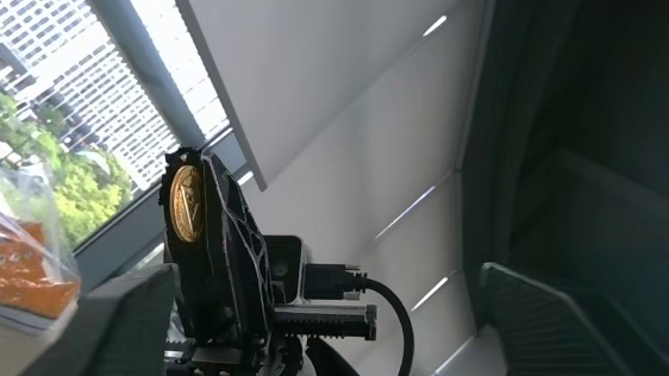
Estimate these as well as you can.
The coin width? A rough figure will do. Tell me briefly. About 1 centimetre.
